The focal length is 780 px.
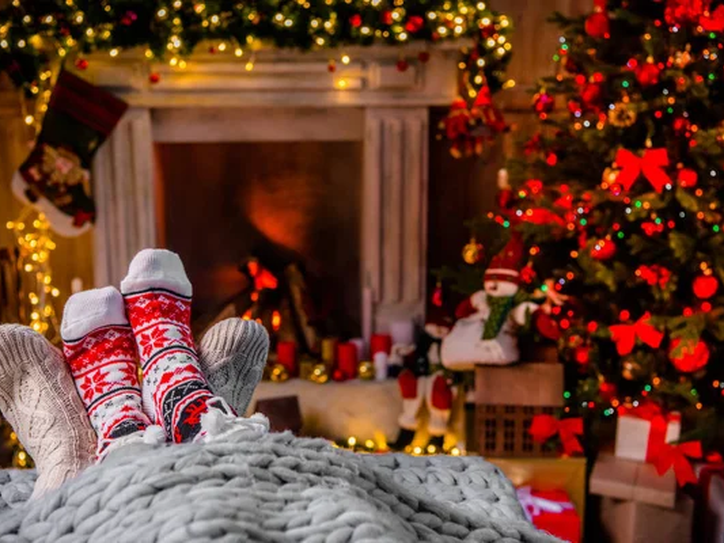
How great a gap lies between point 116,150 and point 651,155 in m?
1.87

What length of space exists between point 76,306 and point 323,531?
676 millimetres

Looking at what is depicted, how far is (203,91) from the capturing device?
2.88 meters

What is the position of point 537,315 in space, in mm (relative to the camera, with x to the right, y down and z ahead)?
(558, 141, 2514)

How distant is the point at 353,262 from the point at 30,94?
54.6 inches

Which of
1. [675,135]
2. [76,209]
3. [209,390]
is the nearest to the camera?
[209,390]

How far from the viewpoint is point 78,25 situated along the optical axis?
105 inches

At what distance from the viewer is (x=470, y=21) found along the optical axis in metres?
2.82

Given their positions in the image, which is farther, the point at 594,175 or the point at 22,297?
the point at 22,297

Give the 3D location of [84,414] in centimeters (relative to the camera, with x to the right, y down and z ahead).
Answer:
(-41, 21, 116)

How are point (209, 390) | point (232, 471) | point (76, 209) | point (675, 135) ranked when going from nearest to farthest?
point (232, 471), point (209, 390), point (675, 135), point (76, 209)

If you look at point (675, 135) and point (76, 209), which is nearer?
point (675, 135)

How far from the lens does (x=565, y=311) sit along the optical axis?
2.56 metres

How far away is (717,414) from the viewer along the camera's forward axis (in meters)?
2.43

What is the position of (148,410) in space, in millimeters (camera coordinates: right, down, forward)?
(-323, 211, 1179)

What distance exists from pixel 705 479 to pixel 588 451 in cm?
36

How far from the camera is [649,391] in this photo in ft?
8.08

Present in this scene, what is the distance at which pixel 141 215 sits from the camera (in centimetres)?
298

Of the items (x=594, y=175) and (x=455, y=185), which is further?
(x=455, y=185)

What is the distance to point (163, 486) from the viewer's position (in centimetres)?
78

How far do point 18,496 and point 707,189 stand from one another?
6.64 feet

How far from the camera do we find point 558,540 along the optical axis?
89cm

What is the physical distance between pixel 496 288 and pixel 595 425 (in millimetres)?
546
